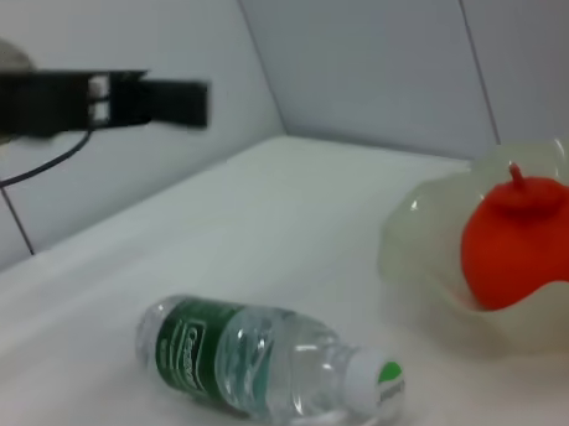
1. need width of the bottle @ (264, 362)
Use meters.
0.062
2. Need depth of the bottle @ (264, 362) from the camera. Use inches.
15.9
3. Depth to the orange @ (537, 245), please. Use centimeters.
42.4
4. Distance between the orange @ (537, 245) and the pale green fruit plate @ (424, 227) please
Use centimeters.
9.1
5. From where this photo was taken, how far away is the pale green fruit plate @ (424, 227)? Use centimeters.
50.5
